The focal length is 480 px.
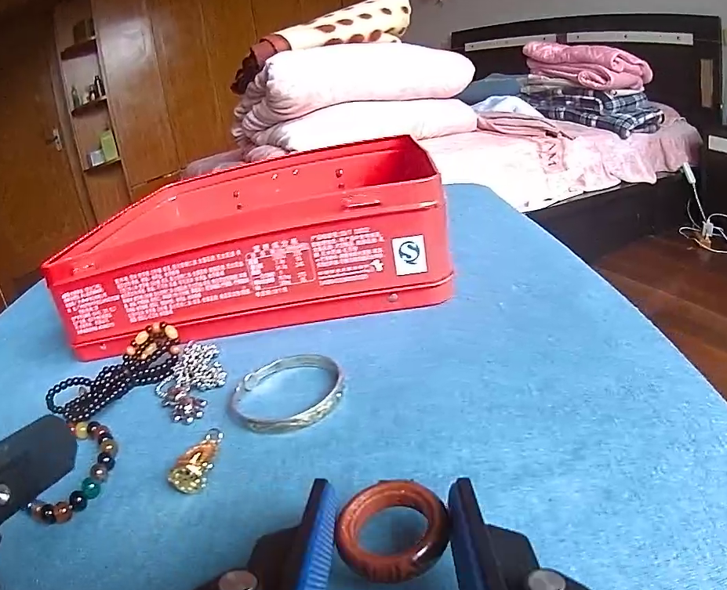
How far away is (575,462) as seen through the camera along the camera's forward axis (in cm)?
13.6

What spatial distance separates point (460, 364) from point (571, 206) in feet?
4.429

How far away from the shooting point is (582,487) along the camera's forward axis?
0.416 feet

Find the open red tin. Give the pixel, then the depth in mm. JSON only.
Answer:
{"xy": [265, 256], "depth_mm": 246}

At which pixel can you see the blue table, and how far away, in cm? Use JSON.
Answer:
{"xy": [587, 428], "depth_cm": 14.9}

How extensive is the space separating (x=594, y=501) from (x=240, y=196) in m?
0.417

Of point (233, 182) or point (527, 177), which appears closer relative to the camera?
point (233, 182)

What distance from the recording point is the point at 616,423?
0.148 m

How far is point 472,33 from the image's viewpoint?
2951 millimetres

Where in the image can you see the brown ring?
(390, 530)

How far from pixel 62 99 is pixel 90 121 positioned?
0.447m

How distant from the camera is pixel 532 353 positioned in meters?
0.199

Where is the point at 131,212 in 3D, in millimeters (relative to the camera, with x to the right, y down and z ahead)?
(-199, -77, 379)

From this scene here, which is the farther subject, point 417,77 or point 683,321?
point 417,77

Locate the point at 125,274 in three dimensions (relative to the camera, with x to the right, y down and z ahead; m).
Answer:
(-0.134, -0.016, 0.249)

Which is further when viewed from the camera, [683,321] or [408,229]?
[683,321]

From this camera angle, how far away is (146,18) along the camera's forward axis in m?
2.787

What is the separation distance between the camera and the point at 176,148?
10.584ft

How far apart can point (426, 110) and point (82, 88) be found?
115.62 inches

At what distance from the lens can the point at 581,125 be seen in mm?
1541
